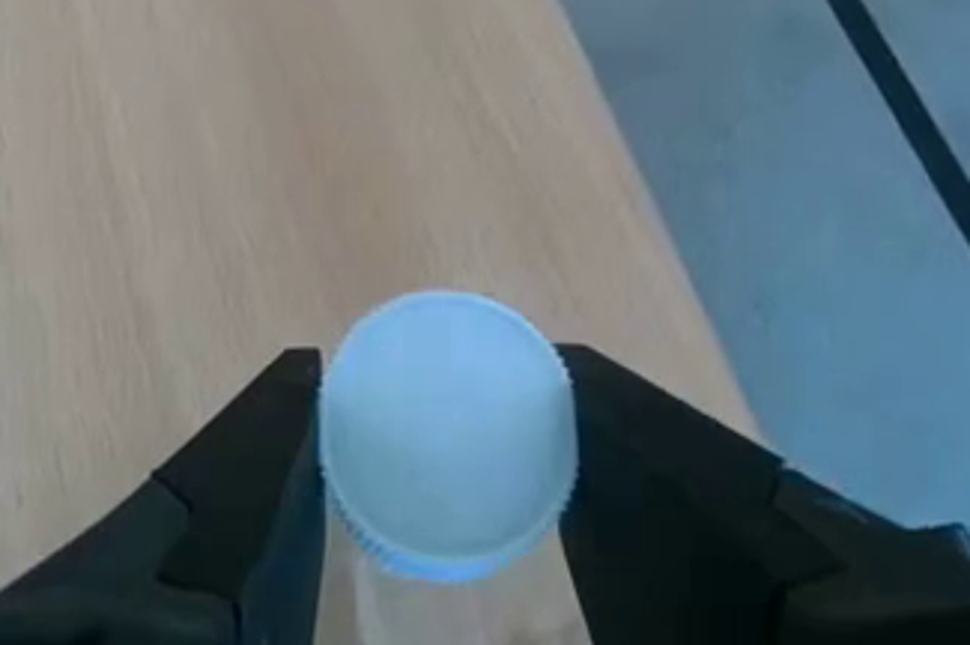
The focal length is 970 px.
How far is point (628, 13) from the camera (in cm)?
154.8
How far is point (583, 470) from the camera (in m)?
0.09
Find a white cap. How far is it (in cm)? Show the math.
Pixel: (446, 410)
Edges: (447, 294), (447, 580)
Span in the image = 580 - 294 = 286 px
True span: about 2.8 cm
Distance from the camera = focal length * true span / span in the image = 970 * 2.8 / 286 = 9.5 cm
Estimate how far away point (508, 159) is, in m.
0.20
